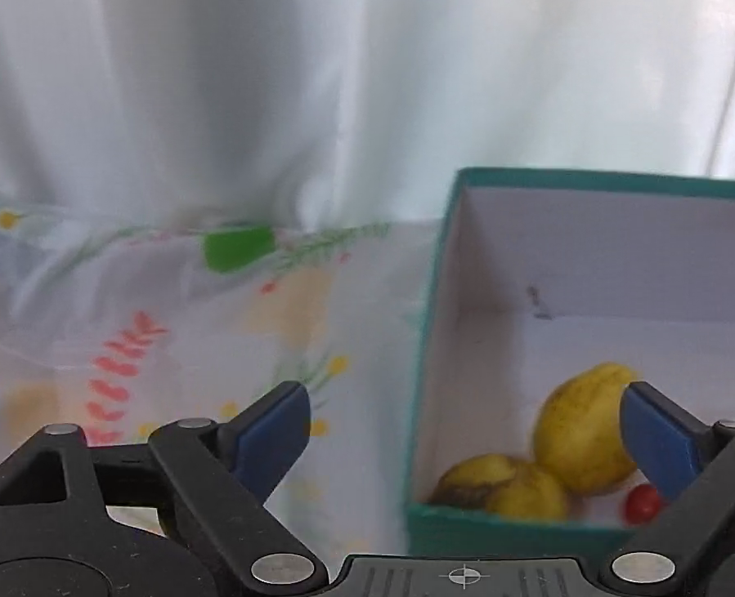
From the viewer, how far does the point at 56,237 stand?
1.386 ft

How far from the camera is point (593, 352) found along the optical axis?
1.175 ft

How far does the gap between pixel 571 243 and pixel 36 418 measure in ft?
1.14

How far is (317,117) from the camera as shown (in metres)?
0.41

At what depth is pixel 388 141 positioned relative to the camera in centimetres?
41.9

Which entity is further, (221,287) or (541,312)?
(221,287)

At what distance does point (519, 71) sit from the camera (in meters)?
0.40

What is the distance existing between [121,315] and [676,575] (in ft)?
1.33

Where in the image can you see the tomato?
(640,502)

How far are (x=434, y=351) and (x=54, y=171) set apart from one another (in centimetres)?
34.2

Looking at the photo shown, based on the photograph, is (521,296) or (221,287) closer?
(521,296)

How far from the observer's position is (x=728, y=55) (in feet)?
1.28

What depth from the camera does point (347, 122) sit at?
0.40 meters

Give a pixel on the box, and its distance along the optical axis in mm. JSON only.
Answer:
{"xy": [705, 187], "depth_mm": 303}

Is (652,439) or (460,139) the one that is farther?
(460,139)

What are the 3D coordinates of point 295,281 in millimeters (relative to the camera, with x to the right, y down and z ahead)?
(-51, -12, 431)

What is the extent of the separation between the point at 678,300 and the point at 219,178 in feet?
1.07

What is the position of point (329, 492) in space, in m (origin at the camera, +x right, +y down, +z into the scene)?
(-0.022, 0.101, 0.308)

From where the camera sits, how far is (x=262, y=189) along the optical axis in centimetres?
44.5
